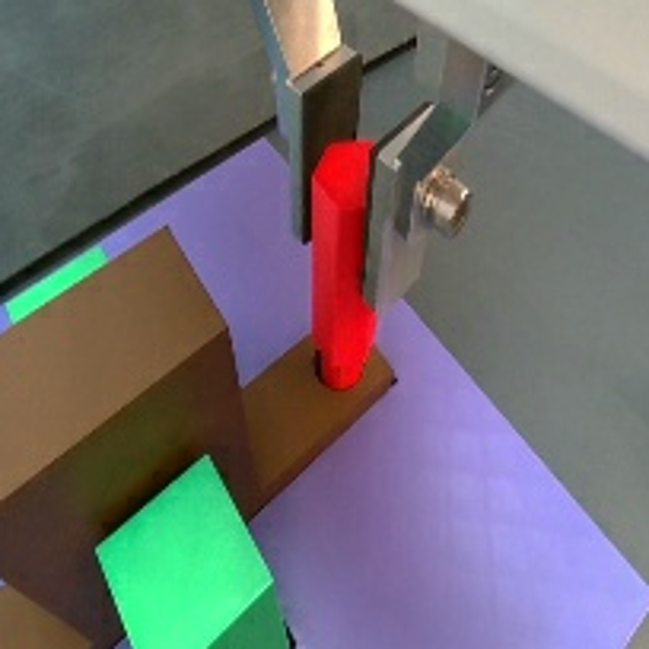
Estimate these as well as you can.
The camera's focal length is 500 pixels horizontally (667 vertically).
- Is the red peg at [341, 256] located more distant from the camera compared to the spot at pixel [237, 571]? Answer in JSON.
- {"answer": true}
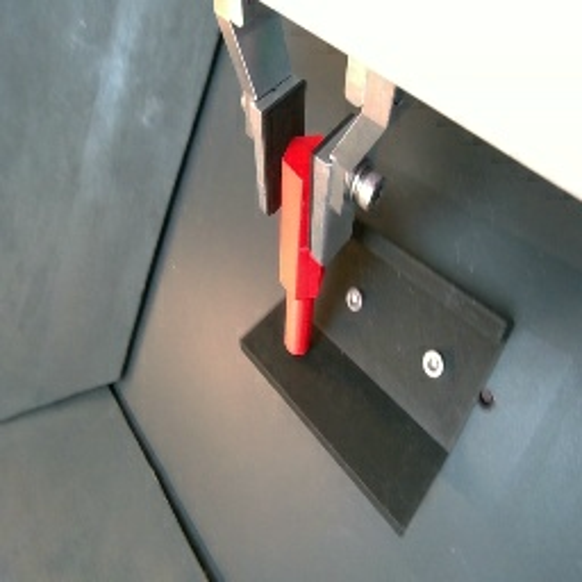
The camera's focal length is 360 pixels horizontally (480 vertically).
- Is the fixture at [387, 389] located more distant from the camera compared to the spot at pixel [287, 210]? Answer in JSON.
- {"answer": true}
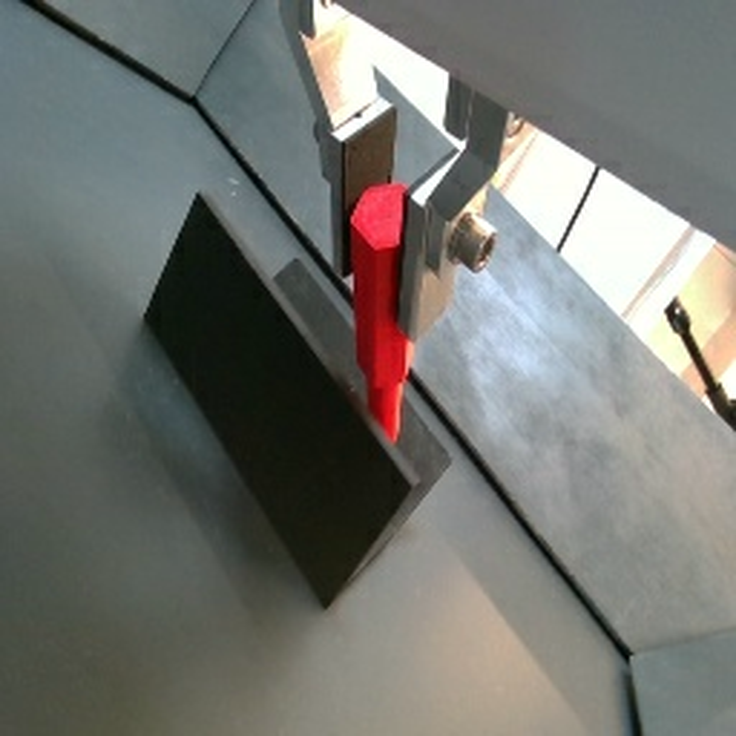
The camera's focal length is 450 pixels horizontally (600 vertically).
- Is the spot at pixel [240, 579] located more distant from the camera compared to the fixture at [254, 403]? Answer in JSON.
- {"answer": false}
